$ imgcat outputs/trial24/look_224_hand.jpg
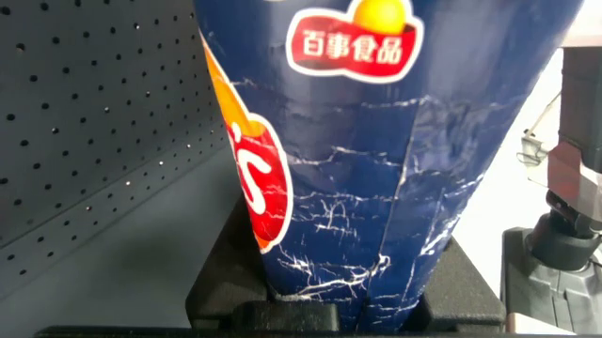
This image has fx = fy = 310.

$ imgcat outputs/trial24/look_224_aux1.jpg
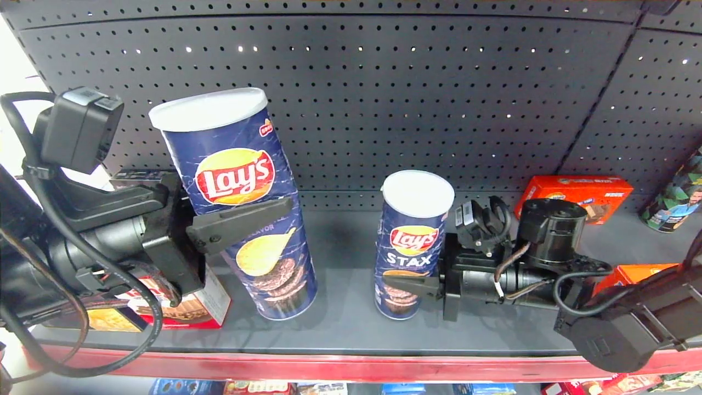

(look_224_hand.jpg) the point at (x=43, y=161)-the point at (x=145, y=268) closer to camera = point at (x=43, y=161)
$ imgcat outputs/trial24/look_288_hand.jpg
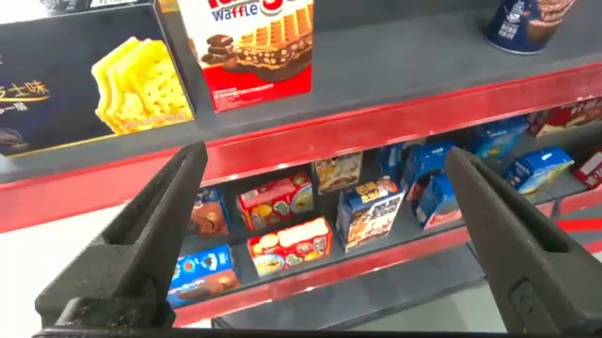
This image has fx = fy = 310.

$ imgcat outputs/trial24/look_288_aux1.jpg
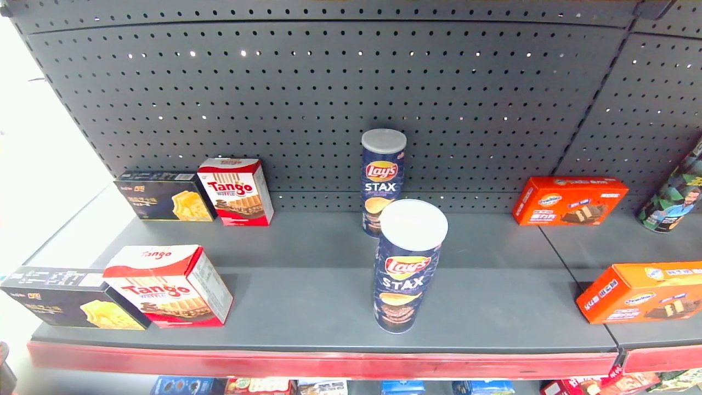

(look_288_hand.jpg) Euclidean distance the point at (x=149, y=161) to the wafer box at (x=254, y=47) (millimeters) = 130
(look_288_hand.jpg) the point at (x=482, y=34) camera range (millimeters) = 383
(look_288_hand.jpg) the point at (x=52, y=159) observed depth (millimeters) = 259
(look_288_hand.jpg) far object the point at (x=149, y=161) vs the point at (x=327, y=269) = point at (x=327, y=269)
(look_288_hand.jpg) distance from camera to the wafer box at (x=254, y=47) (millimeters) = 250
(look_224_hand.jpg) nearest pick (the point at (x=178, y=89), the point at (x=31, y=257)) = point at (x=31, y=257)
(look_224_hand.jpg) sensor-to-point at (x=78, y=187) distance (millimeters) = 320
